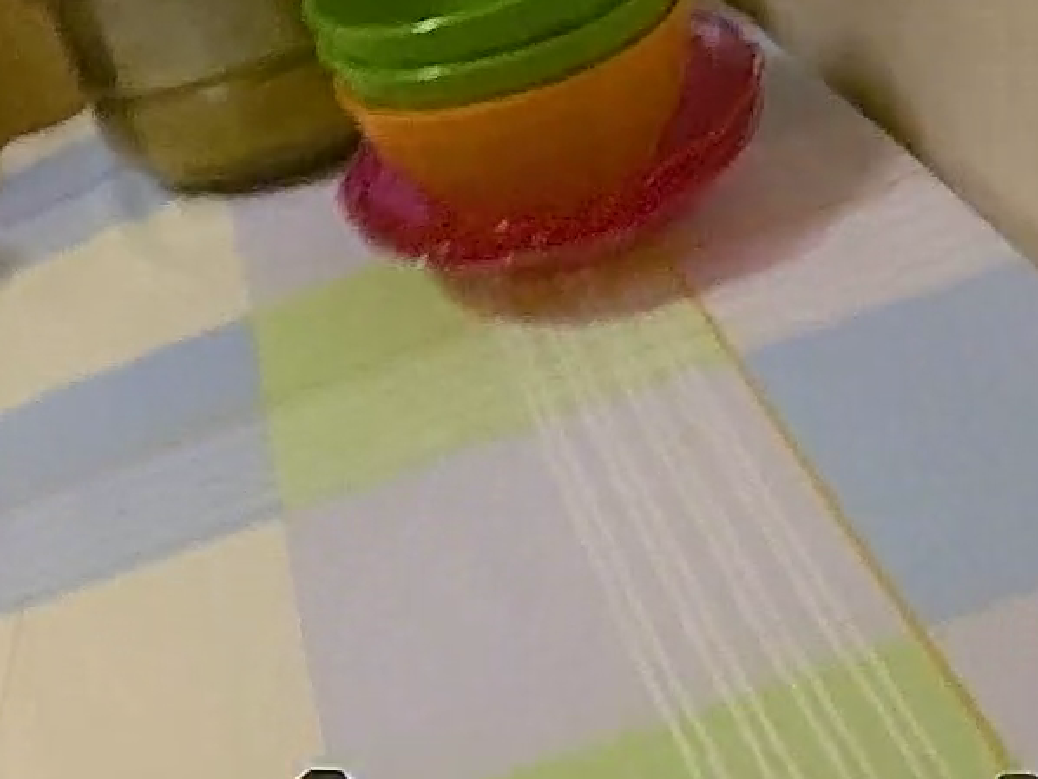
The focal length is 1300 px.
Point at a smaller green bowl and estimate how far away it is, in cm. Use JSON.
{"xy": [514, 72], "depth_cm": 44.9}
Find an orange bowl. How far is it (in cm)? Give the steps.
Position in the image: (544, 150)
Endpoints: (395, 166), (678, 92)
Size in pixels = √((678 − 395)² + (166 − 92)²) = 293 px
Actual size ≈ 11.4 cm
Depth = focal length × actual size ÷ size in pixels = 1300 × 11.4 ÷ 293 = 50.6 cm
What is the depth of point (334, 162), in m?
0.65
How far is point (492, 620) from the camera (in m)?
0.40
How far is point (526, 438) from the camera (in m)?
0.46
